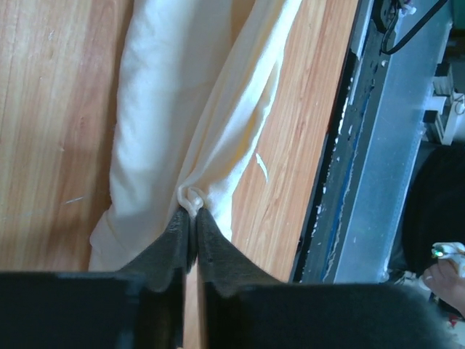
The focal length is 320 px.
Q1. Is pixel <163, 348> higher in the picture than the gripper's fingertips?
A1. no

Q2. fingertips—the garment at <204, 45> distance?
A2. 0.085 m

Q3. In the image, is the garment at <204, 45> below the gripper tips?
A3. no

